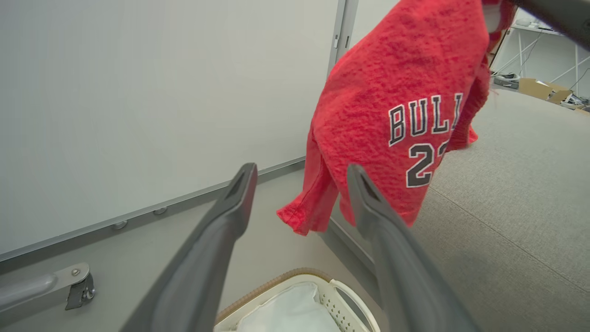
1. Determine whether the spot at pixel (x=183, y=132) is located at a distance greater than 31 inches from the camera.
no
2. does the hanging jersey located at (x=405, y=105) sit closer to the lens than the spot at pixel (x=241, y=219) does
no
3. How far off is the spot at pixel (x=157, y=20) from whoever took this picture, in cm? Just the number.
40.7
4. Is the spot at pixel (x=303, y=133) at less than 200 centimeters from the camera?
yes
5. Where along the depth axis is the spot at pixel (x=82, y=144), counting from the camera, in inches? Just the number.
17.1
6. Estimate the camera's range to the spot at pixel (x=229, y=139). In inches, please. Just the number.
25.0
